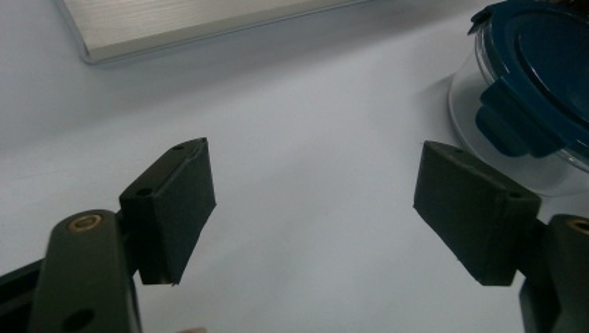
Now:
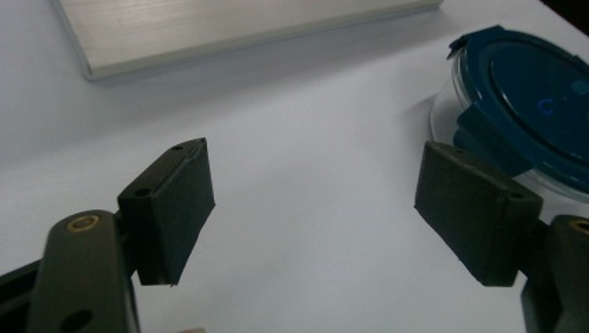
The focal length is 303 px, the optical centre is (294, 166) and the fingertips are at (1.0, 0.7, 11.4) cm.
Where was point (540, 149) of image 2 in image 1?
[573, 127]
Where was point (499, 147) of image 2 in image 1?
[527, 125]
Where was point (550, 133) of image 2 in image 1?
[585, 109]
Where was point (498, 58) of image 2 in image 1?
[526, 31]
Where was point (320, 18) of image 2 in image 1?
out of view
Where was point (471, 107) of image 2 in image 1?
[497, 82]
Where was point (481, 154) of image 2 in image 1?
[506, 134]
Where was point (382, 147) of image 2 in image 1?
[398, 132]
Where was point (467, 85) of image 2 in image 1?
[492, 59]
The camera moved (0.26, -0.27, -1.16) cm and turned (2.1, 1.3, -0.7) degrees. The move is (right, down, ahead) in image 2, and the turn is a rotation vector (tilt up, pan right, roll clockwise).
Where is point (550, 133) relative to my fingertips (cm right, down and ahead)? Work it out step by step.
Match in image 1: (585, 109)
Lens distortion: small
Corrected for the turn = (585, 109) rotated by (-2.1, -1.3, 0.7) degrees = (571, 125)
Shift in x = 571 − 550 = 21 px
Pixels from centre = 571 − 294 = 277 px
Depth = (focal length × move right − pixels from centre × move ahead) ÷ shift = (303 × 0.26 − 277 × (-1.16)) ÷ 21 = (78.78 − (-321.32)) ÷ 21 = 400.1 ÷ 21 = 19.1 cm
Right of the camera ≈ 16.4 cm
Down from the camera ≈ -2.1 cm
From the fingertips = (right, down, depth) − fingertips = (16.4, -2.1, 19.1) − (1.0, 0.7, 11.4) = (15.4, -2.8, 7.7) cm
Between the fingers? no
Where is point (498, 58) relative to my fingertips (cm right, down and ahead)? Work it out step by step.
Match in image 1: (526, 31)
Lens distortion: small, but the shift is too small to rely on once the turn is undone
Depth ≈ 21.5 cm
Right of the camera ≈ 14.6 cm
Down from the camera ≈ -7.8 cm
From the fingertips = (right, down, depth) − fingertips = (14.6, -7.8, 21.5) − (1.0, 0.7, 11.4) = (13.6, -8.5, 10.1) cm
Between the fingers? no
